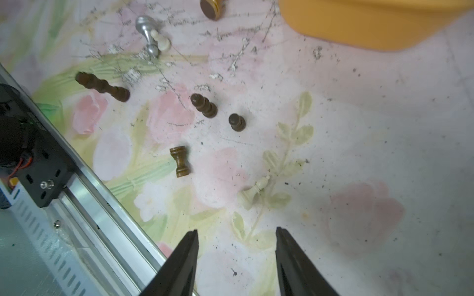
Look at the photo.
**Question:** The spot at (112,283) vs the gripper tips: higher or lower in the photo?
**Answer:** lower

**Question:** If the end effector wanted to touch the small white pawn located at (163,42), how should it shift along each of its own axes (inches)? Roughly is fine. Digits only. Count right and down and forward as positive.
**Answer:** (-4, -4, 7)

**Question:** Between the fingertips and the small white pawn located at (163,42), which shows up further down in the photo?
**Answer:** the fingertips

